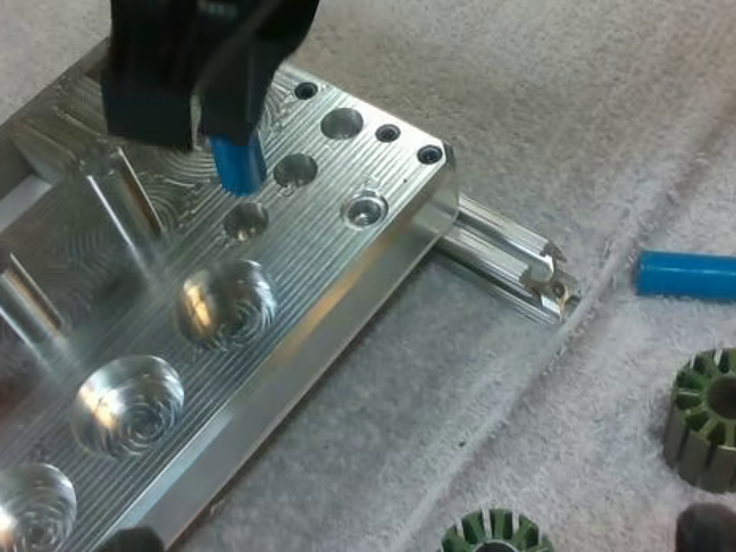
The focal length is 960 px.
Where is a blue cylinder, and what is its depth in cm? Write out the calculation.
Position in the image: (670, 273)
Edge pixels: (719, 299), (723, 258)
Size in pixels = √((723 − 719)² + (299 − 258)²) = 41 px
Actual size ≈ 1.7 cm
Distance from the camera = focal length × actual size / size in pixels = 960 × 1.7 / 41 = 39.8 cm
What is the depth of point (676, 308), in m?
0.408
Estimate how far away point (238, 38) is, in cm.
23.7
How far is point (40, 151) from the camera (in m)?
0.427
